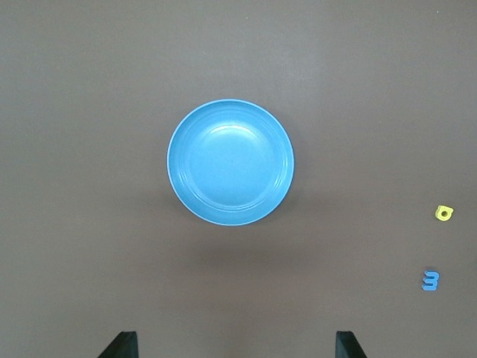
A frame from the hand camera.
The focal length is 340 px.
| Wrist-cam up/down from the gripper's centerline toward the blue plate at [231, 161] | up |
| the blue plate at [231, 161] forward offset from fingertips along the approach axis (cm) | 38.8 |
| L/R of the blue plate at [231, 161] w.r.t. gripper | left |
